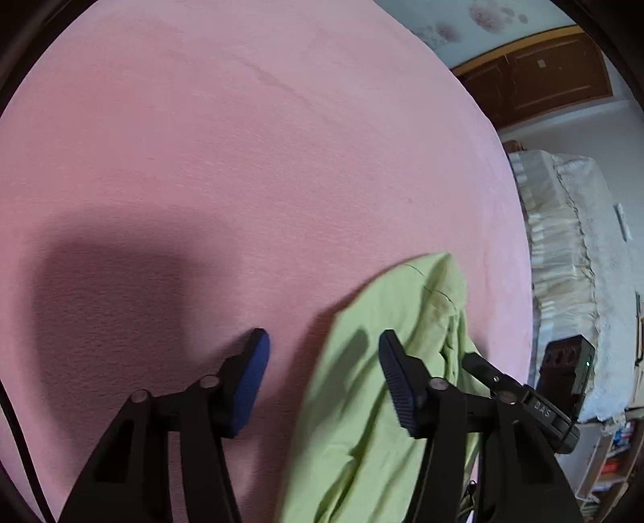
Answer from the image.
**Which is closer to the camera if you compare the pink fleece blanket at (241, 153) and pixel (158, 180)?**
pixel (158, 180)

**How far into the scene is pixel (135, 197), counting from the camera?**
about 8.9cm

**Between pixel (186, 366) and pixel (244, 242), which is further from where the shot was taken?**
pixel (244, 242)

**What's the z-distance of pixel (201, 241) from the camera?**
about 10.7cm

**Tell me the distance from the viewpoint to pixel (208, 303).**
about 10.6cm

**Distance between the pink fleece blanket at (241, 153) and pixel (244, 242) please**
about 5.1cm

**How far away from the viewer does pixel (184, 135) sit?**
about 10.3cm

